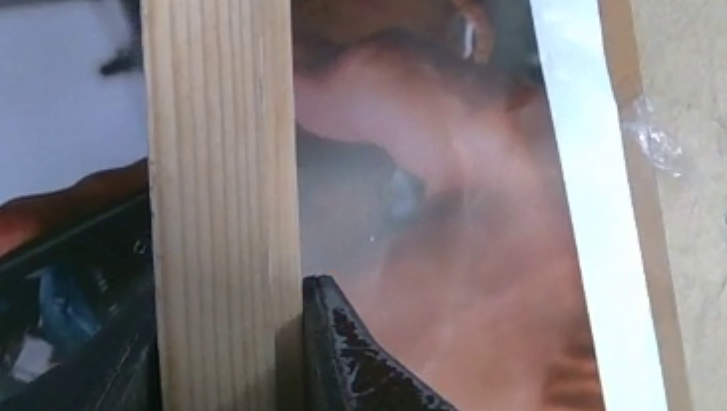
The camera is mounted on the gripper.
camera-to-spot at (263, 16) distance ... 4.2 inches
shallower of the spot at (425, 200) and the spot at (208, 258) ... The spot at (208, 258)
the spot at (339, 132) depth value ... 7.1 inches
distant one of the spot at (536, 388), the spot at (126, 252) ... The spot at (536, 388)
